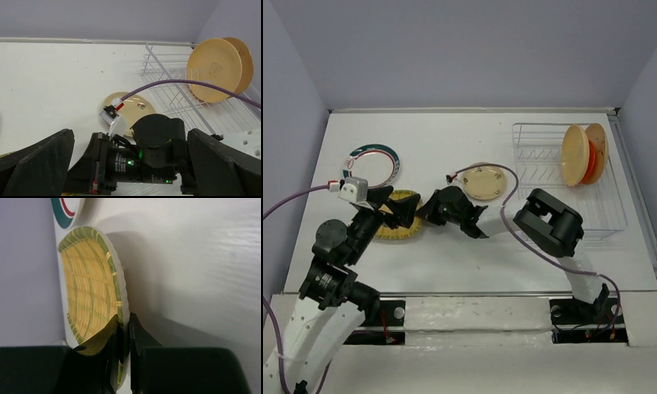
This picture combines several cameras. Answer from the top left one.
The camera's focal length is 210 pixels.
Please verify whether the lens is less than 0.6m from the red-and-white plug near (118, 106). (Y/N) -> Y
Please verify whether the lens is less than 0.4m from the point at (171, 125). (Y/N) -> Y
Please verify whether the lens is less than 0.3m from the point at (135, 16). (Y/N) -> N
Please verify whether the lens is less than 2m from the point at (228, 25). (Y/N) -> Y
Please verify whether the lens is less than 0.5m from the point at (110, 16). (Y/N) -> N
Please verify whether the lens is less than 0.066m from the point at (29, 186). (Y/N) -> N
